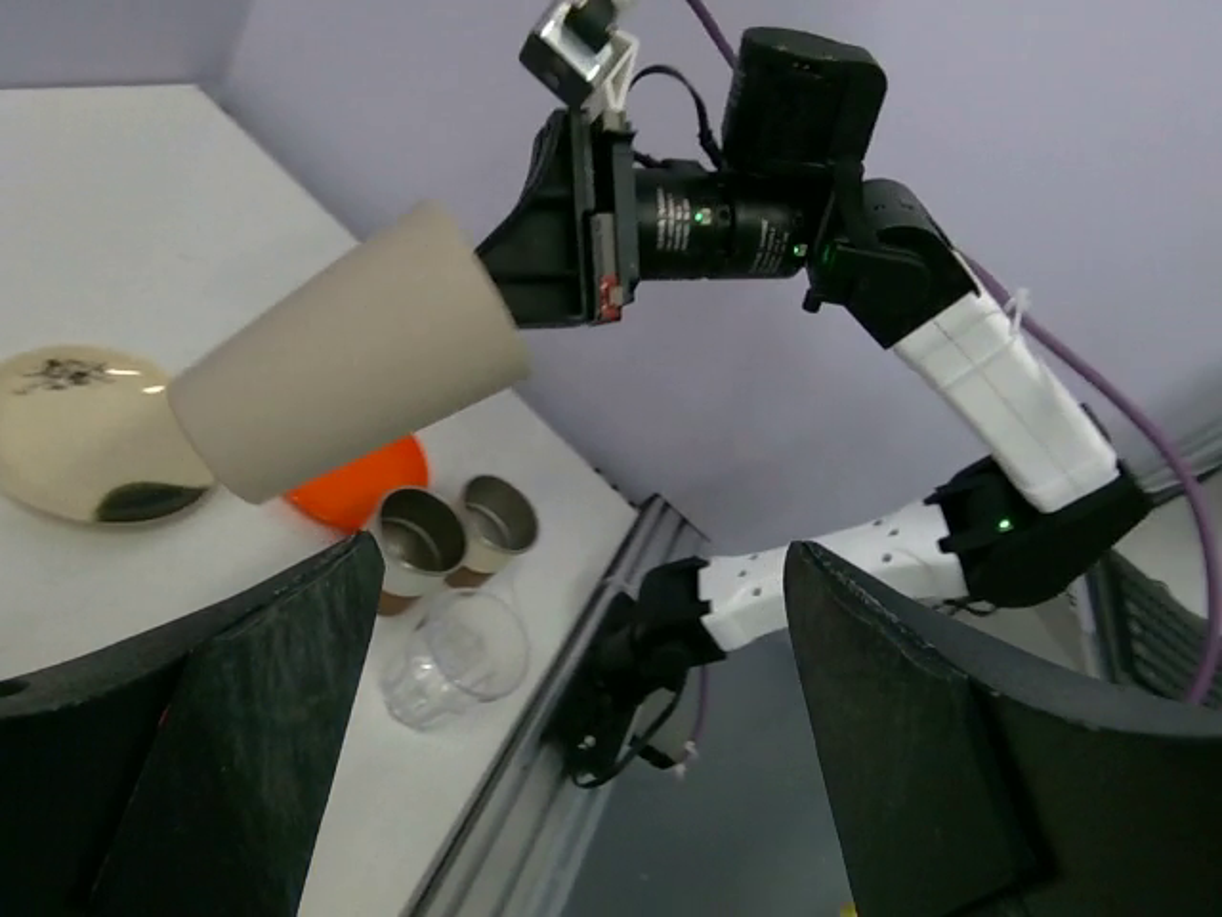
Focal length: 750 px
[request] In the image, should the orange plate at x=340, y=497 move up or down to reach the tall beige cup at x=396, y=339?
[reply] up
[request] Is the gripper opening of 2 in wide enough to fit around the tall beige cup?
[reply] no
[request] The orange plate at x=340, y=497 stays put; to reach it, must the tall beige cup move farther from the camera or closer to it?
[reply] farther
[request] Which way sideways should the tall beige cup move so that it sits halfway across the photo horizontally?
[reply] right
